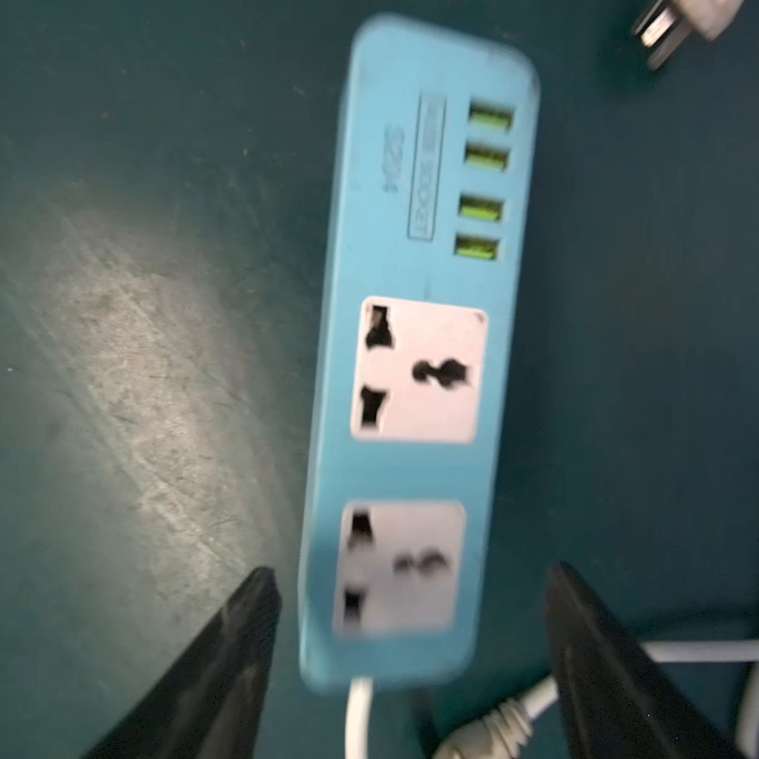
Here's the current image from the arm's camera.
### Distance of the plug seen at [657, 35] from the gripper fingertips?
roughly 22.7 cm

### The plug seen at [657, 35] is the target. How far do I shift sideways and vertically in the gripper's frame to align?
10.8 cm to the right / 12.2 cm up

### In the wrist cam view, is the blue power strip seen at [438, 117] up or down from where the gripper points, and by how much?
9.0 cm up

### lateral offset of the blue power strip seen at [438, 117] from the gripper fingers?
0.8 cm to the right

